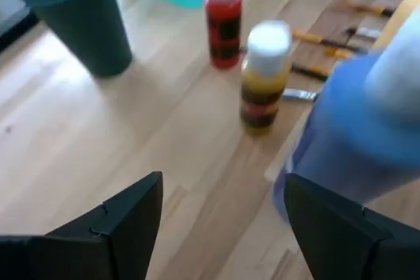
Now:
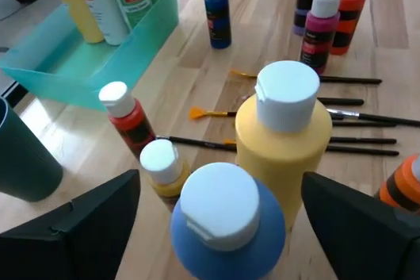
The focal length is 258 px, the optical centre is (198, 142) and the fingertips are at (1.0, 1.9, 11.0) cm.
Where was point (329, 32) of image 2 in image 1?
out of view
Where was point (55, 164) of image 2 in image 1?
[127, 46]
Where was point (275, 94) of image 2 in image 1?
out of view
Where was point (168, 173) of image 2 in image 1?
[271, 64]
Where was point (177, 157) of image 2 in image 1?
[289, 46]
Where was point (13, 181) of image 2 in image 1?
[87, 44]
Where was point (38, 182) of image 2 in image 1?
[108, 55]
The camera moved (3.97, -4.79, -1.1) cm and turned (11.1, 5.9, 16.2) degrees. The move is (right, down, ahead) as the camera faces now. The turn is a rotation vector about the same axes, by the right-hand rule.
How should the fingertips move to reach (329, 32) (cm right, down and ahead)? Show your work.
Same point in image 1: out of view, so can't triangulate
Depth by eye ≈ 28.1 cm
Right of the camera ≈ 14.5 cm
Down from the camera ≈ -12.2 cm
Offset = (right, down, depth) - fingertips = (14.5, -12.2, 28.1) - (1.0, 1.9, 11.0) = (13.5, -14.1, 17.1) cm
Between the fingers? no
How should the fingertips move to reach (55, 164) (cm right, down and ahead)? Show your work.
Same point in image 1: (127, 46)
Lens distortion: small
With the camera's turn undone = (127, 46) rotated by (-11.1, -5.9, -16.2) degrees = (84, 123)
Disparity in y = 123 - 164 = -41 px
Pixels from centre = 123 - 142 = -19 px
Depth = (focal length · move down - pixels from centre · move ahead) / disparity = (258 · (-4.79) - (-19) · (-1.1)) / (-41) = (-1235.82 - 20.9) / (-41) = -1256.72 / (-41) = 30.7 cm
Right of the camera = (x - centre x) · depth / focal length = (55 - 198) · 30.7 / 258 = -17.0 cm
Down from the camera = (y - centre y) · depth / focal length = (164 - 142) · 30.7 / 258 = 2.6 cm
Offset = (right, down, depth) - fingertips = (-17.0, 2.6, 30.7) - (1.0, 1.9, 11.0) = (-18.0, 0.7, 19.7) cm
Between the fingers? no
